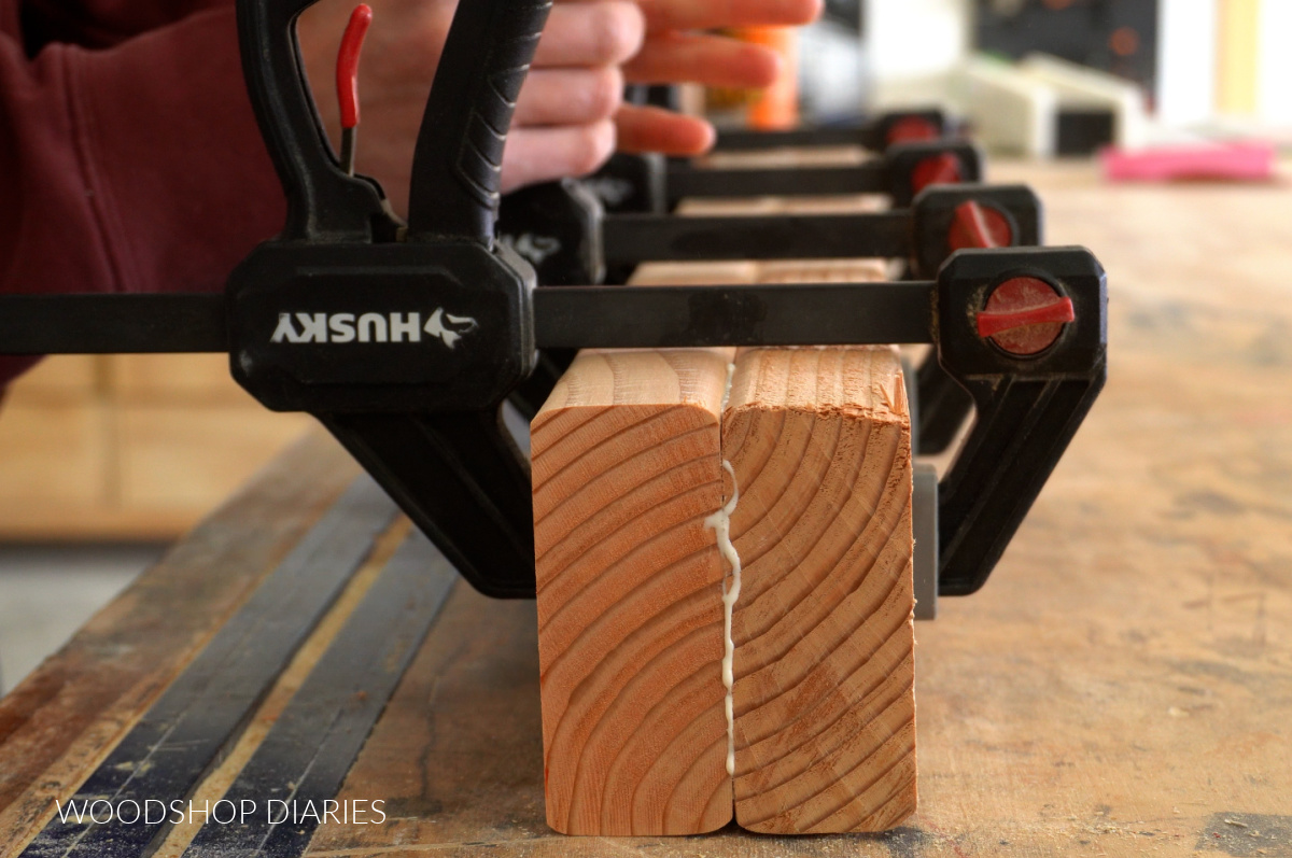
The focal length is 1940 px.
**Question:** How wide is the wooden 2x4 board located at x=726, y=591, so I know how far to open the claw?
a) 4.5 cm b) 9.8 cm
**Answer:** b

**Question:** Estimate how far the husky bar clamp located at x=716, y=238 lies from the wooden 2x4 board located at x=726, y=591 in the physical scene.
a) 11.9 cm b) 30.4 cm c) 19.0 cm d) 48.7 cm
**Answer:** c

